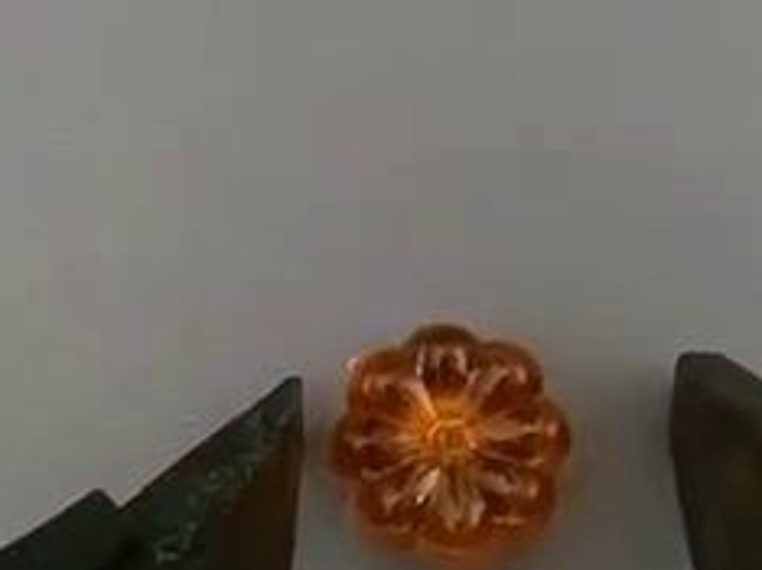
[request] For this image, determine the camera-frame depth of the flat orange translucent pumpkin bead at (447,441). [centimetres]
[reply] 10.6
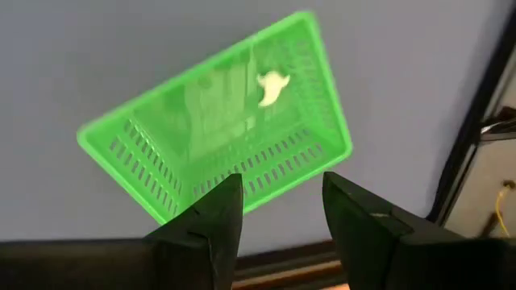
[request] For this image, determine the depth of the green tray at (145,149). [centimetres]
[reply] 20.1
